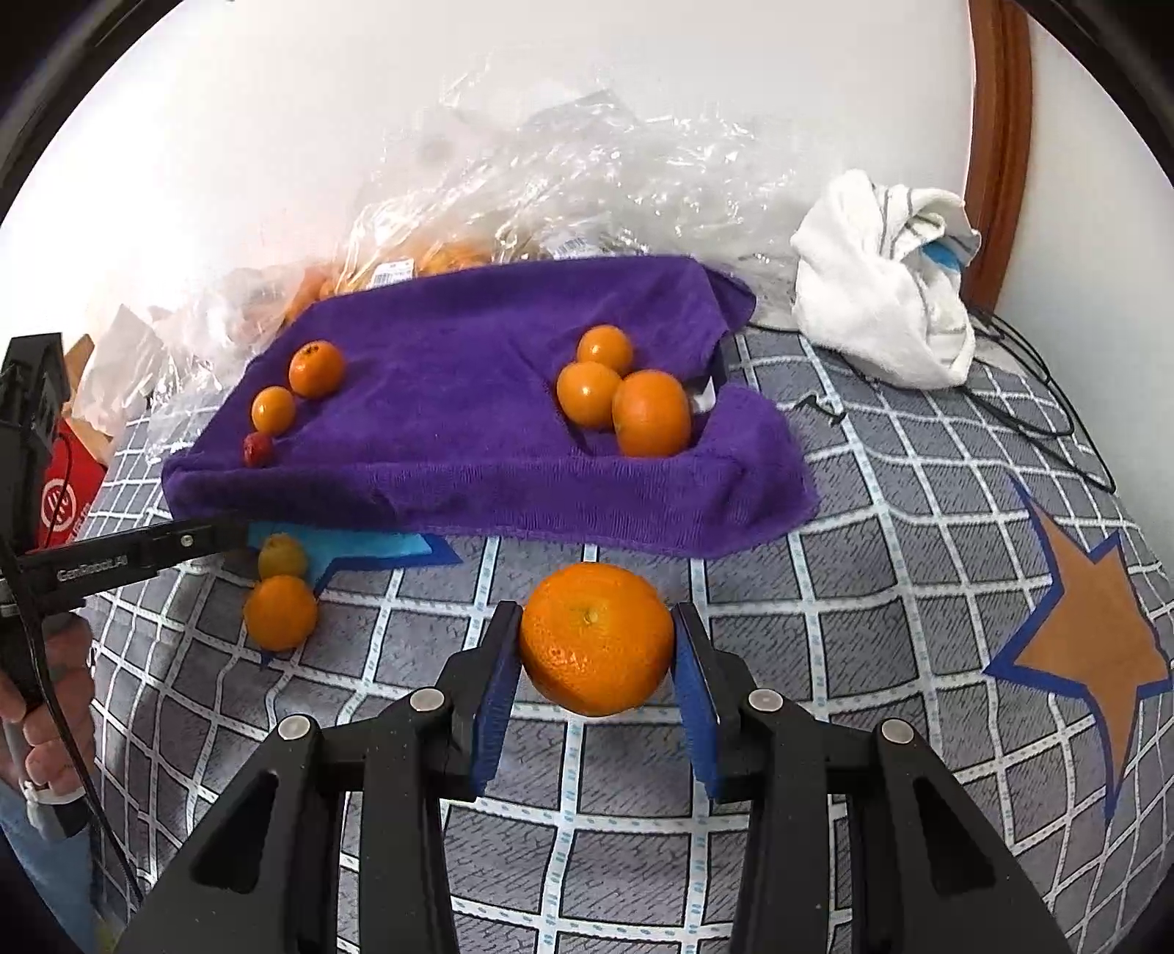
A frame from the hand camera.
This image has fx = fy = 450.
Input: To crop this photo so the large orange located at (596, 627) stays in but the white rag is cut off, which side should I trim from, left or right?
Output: right
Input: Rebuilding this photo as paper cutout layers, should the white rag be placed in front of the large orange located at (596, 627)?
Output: no
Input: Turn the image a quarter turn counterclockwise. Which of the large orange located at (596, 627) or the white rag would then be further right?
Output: the large orange
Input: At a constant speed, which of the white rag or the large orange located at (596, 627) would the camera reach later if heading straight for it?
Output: the white rag
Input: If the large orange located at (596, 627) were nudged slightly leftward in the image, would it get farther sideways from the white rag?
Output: yes
